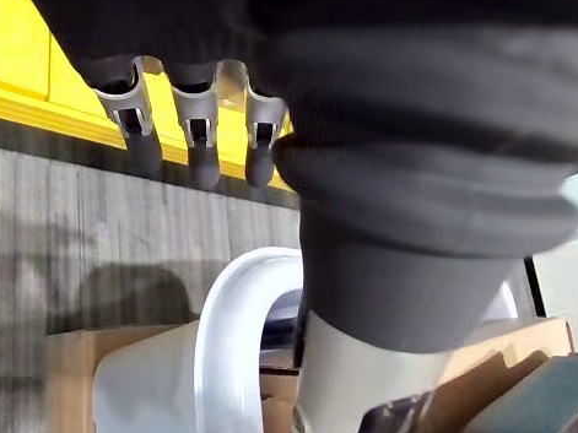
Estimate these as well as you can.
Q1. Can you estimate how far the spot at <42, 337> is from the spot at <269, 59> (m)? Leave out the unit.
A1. 0.59

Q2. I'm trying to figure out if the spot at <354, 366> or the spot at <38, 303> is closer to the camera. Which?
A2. spot at <354, 366>

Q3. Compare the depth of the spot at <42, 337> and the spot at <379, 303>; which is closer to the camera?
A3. spot at <379, 303>

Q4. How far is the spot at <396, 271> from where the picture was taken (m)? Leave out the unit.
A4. 0.06

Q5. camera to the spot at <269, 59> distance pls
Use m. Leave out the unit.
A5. 0.06

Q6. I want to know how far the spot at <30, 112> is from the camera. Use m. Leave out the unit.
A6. 0.41

